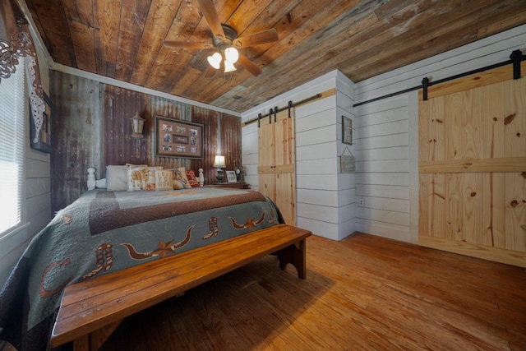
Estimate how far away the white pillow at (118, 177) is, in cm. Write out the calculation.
Edges: (116, 165), (116, 191)
Actual span: about 34.8 cm
Span in pixels = 191 - 165 = 26 px
Focal length: about 180 px
Distance from the camera = focal length * actual span / span in pixels = 180 * 34.8 / 26 = 240.9 cm
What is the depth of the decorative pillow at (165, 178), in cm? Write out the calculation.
Edges: (163, 169), (163, 190)
Actual span: about 27.7 cm
Span in pixels = 190 - 169 = 21 px
Distance from the camera = focal length * actual span / span in pixels = 180 * 27.7 / 21 = 237.4 cm
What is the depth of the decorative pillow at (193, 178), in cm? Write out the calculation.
Edges: (189, 169), (195, 187)
Actual span: about 32.5 cm
Span in pixels = sqrt((195 - 189)^2 + (187 - 169)^2) = 19 px
Distance from the camera = focal length * actual span / span in pixels = 180 * 32.5 / 19 = 307.9 cm
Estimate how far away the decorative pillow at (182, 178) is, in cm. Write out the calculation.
Edges: (179, 167), (182, 188)
Actual span: about 32.1 cm
Span in pixels = sqrt((182 - 179)^2 + (188 - 167)^2) = 21 px
Distance from the camera = focal length * actual span / span in pixels = 180 * 32.1 / 21 = 275.1 cm
